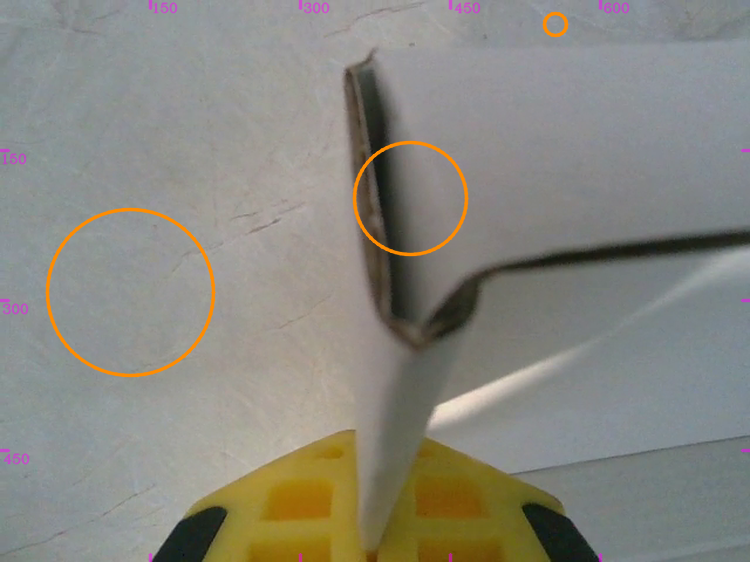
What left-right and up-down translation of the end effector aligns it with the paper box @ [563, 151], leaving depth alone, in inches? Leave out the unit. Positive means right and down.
(2.0, -2.0)
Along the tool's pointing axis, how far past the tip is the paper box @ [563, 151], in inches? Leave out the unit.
2.1
